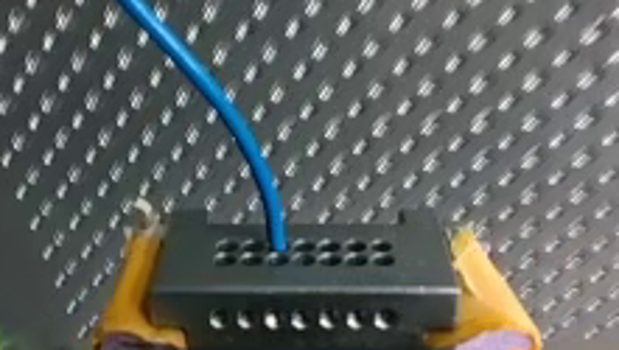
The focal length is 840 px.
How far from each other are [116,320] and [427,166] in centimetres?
26.1

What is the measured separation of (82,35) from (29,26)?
22mm

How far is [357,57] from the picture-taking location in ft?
1.078

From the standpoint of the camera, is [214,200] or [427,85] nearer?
[427,85]

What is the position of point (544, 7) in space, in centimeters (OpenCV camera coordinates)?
(8.6, -6.1, 30.8)

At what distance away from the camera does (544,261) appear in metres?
0.389

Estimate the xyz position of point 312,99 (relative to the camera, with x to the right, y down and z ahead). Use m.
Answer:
(0.001, -0.031, 0.343)

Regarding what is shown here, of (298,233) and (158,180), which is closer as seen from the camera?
(298,233)

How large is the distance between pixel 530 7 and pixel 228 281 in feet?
0.748

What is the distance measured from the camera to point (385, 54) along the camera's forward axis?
32.7cm

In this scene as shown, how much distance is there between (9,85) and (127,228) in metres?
0.089

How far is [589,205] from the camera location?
1.200ft

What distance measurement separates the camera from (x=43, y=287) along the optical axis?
435 millimetres

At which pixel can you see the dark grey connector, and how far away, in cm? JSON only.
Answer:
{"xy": [306, 273], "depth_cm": 11.5}

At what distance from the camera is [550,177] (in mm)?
359

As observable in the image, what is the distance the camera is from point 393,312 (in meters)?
0.114

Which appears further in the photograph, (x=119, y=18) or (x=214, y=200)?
(x=214, y=200)

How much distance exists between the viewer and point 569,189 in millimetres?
361
